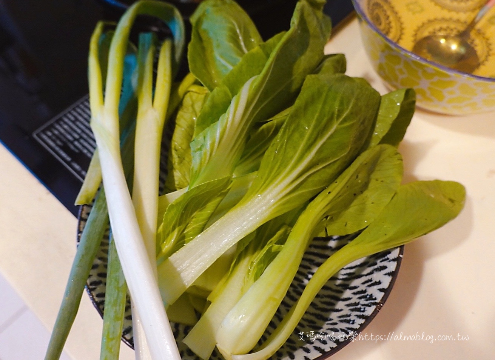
From the viewpoint of this photo, the surface at (462, 271) is 330 mm away.
From the viewpoint of this photo, the green leafy vegetable seen at (285, 171) is 287 mm away.
From the viewpoint of this photo, the surface at (239, 24) is 341 mm away.
From the viewpoint of this photo, the surface at (337, 290) is 294 mm away.
From the viewpoint of this photo, the surface at (348, 194) is 298 mm away.
The green leafy vegetable seen at (285, 171) and the surface at (462, 271) sit about 149 mm from each other.
